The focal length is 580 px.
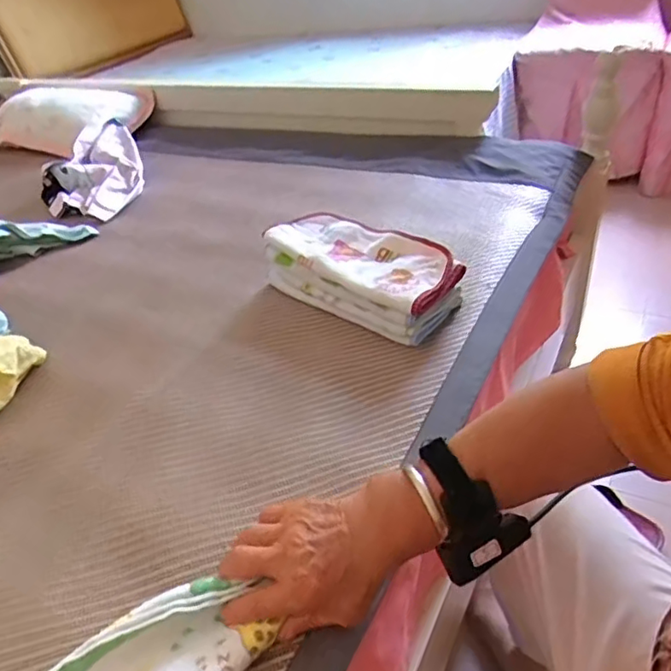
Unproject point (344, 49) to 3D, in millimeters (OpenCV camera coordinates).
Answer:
(34, -1099, 2231)

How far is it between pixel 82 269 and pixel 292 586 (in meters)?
0.706

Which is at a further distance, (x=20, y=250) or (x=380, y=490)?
(x=20, y=250)

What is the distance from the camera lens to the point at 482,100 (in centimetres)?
107.8

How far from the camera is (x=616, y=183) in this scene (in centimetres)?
195.7

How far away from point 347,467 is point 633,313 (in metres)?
1.403

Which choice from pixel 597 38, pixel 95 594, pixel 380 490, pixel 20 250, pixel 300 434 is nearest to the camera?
pixel 380 490

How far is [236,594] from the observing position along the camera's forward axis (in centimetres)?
43.9

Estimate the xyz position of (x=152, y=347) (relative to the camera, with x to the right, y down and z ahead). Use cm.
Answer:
(-23.0, 1.6, 72.8)

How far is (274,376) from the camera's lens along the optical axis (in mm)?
672

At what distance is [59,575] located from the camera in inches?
19.71

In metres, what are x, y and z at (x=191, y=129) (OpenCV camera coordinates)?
(-0.346, -0.496, 1.395)

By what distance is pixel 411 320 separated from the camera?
2.144 ft

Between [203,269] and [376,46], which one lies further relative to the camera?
[376,46]

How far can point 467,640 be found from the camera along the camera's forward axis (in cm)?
90.2

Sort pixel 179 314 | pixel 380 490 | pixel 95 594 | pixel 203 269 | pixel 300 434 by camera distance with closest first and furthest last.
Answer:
pixel 380 490
pixel 95 594
pixel 300 434
pixel 179 314
pixel 203 269

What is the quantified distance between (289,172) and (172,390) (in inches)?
21.67

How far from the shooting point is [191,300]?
0.806 m

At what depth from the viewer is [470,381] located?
0.623 meters

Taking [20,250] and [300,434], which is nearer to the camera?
[300,434]

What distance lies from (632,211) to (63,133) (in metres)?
1.655

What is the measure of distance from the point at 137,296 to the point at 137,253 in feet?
0.481

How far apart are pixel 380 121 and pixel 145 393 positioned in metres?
0.793
